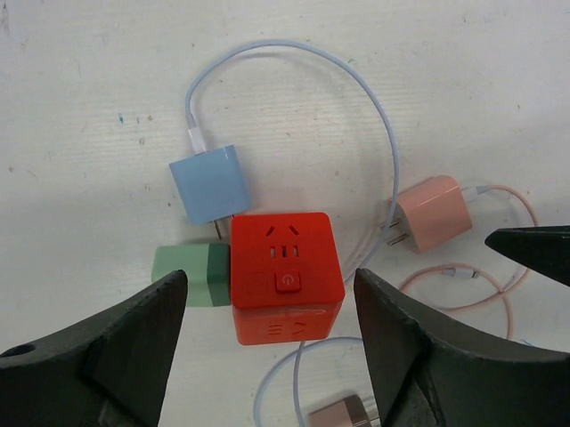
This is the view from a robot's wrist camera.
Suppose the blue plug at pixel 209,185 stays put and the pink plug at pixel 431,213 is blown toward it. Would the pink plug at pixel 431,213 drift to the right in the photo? no
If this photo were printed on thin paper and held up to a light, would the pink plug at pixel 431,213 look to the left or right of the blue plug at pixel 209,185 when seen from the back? left
